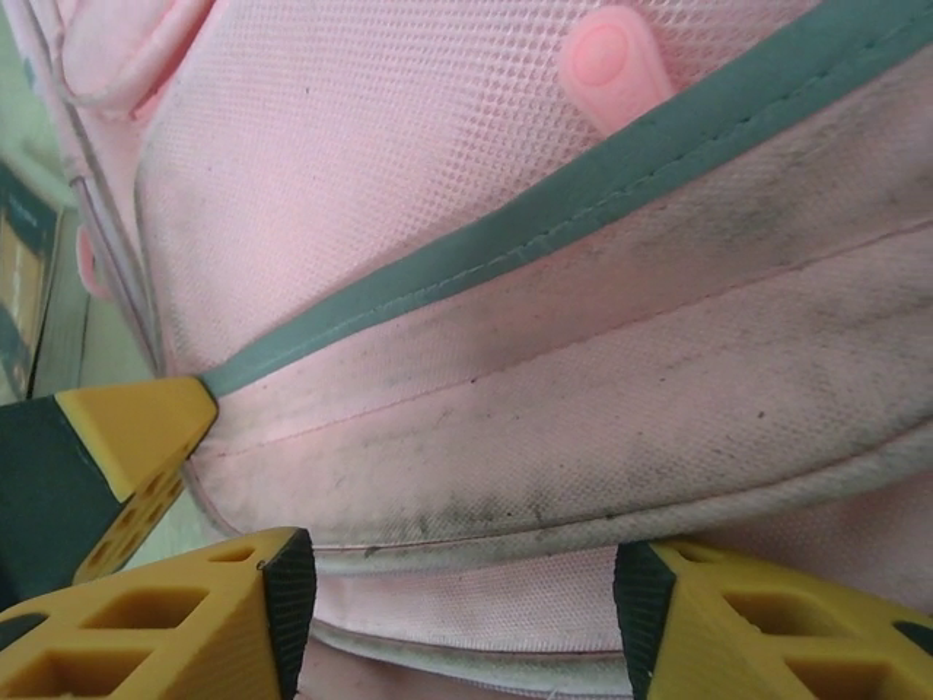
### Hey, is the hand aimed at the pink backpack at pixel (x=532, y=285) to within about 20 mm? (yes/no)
no

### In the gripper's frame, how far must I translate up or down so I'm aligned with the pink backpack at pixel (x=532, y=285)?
up by 38 mm

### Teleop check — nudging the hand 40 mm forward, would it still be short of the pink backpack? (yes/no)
no

